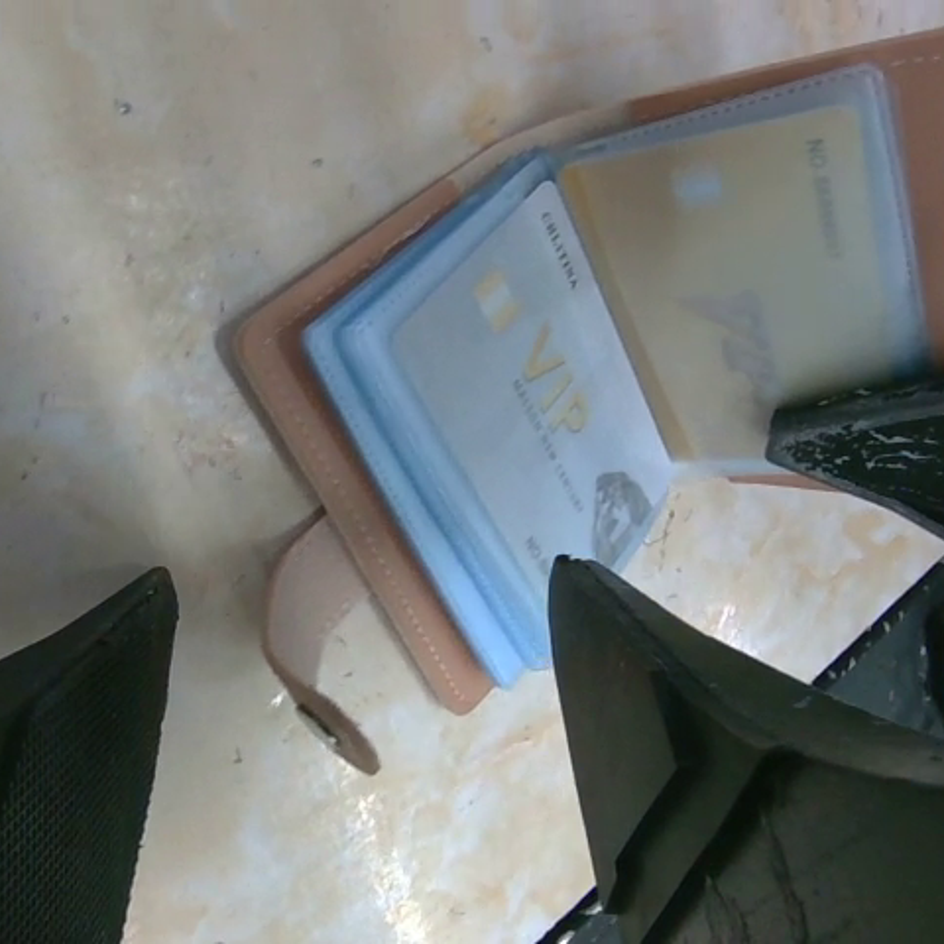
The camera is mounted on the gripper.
Q: What's the distance to the brown cover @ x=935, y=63 from the camera position?
A: 5.1 inches
Q: Do you know how far the fingertips are from the gold card?
A: 3.8 inches
Q: Need the left-right offset of the brown cover wrt the fingertips.
A: Right by 3.4 inches
